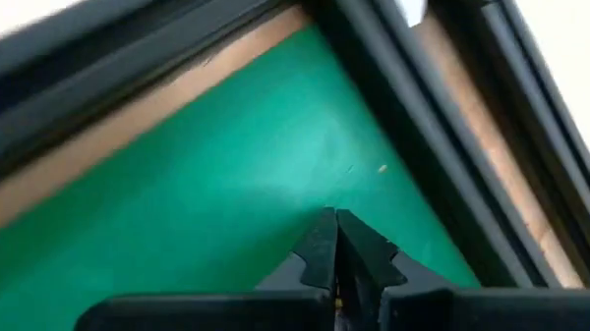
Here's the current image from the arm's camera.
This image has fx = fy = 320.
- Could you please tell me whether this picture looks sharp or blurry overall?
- Rather blurry overall.
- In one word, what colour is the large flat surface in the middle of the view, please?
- Green
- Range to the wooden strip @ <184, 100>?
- Roughly 9.2 centimetres from the viewpoint.
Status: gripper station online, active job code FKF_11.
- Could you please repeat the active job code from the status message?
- FKF_11
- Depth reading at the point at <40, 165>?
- I'd estimate 8.0 centimetres.
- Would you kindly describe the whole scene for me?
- A smooth green surface fills the middle of the view, bordered by black rails and tan strips that run diagonally. The dark gripper is visible at the bottom edge, and there are bright white areas in the upper corners.
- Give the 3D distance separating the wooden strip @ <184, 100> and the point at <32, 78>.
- Roughly 3.3 centimetres in a straight line.
